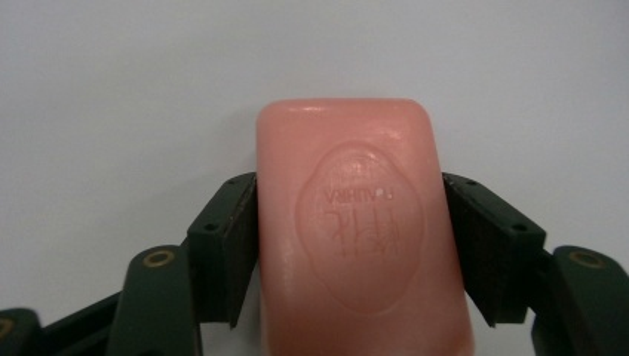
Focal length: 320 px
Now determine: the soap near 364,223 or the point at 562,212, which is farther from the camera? The point at 562,212 lies farther out.
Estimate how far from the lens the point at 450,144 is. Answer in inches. The camera is 4.9 in from the point at 450,144.
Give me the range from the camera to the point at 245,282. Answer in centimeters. Roughly 7.9 cm.
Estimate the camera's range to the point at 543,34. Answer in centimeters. Roughly 14.4 cm.
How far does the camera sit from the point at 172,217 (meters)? Roughly 0.106 m from the viewpoint.
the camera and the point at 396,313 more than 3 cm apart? Yes.
